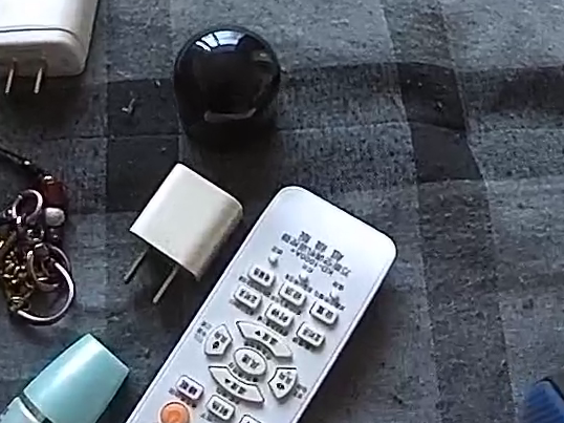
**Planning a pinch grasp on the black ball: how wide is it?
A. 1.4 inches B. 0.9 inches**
A

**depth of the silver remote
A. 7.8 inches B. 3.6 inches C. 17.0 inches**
A

